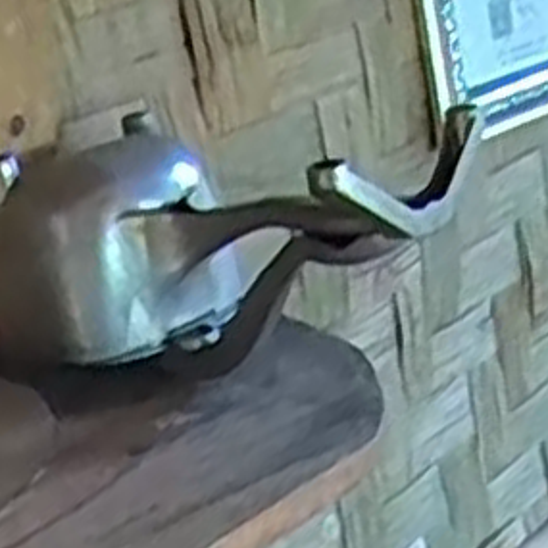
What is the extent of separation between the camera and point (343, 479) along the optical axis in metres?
0.57

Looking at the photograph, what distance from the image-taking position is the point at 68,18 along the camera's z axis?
692 mm

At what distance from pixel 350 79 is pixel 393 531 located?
0.31 metres

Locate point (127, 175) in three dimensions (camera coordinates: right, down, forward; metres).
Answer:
(-0.066, -0.044, 0.611)

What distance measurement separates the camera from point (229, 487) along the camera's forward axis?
0.55 m

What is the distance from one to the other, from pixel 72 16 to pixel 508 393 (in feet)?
1.55

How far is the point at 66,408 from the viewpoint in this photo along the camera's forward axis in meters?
0.60

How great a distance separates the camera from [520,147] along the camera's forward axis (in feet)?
3.20

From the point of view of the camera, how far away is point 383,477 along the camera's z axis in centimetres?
90.7

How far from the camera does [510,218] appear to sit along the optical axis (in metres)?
0.97

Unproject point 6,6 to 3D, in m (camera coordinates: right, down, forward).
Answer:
(-0.117, -0.117, 0.596)

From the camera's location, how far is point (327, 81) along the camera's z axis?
827 millimetres

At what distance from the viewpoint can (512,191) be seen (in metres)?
0.97

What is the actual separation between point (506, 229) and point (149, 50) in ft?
1.13

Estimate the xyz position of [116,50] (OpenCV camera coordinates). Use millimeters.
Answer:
(-83, -118, 716)

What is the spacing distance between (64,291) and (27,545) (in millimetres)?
133
